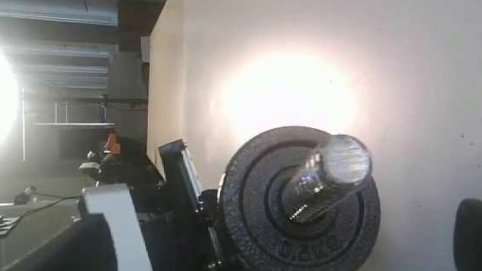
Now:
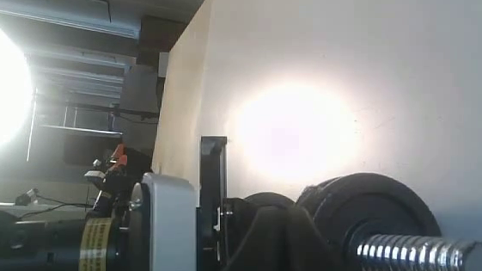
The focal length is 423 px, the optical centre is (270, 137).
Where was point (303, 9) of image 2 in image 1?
out of view
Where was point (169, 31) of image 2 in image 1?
[148, 14]
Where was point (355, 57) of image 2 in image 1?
[326, 18]
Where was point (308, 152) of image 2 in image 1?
[291, 120]
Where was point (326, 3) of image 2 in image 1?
out of view
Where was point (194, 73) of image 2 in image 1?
[176, 54]
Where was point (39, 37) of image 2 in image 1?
[18, 34]
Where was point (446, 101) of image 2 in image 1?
[415, 52]
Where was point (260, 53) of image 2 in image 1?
[236, 26]
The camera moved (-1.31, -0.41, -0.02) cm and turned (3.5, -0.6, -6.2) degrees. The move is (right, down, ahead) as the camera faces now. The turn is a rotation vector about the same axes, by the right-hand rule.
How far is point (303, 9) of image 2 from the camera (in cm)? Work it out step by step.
Match in image 1: out of view, so can't triangulate
Depth by eye: about 50.8 cm
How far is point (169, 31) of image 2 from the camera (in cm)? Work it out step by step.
Match in image 1: (148, 14)
Lens distortion: small
Without the rotation = (148, 14) rotated by (-3.5, 0.6, 6.2) degrees = (167, 30)
Parallax in x = 167 - 169 = -2 px, too small to triangulate
Depth by eye: about 266.8 cm
